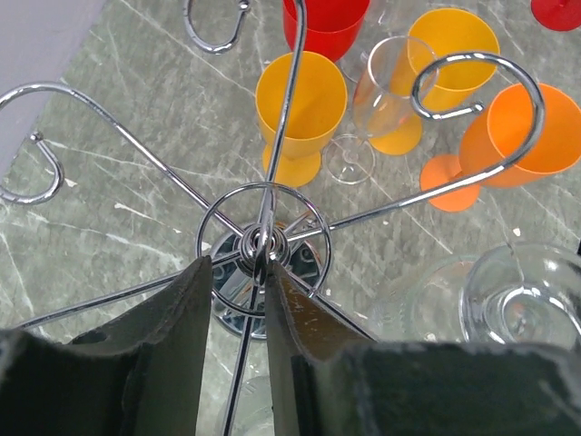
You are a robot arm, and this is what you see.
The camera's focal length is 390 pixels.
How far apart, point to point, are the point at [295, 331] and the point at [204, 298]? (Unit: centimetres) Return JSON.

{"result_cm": 6.1}

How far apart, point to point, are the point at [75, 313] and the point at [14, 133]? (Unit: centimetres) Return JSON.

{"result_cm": 25.0}

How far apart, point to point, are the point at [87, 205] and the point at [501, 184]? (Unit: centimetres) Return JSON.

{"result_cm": 47.3}

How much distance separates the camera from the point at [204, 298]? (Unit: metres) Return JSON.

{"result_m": 0.132}

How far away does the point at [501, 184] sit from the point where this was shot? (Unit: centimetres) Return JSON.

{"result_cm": 40.3}

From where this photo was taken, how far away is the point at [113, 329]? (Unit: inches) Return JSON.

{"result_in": 3.1}

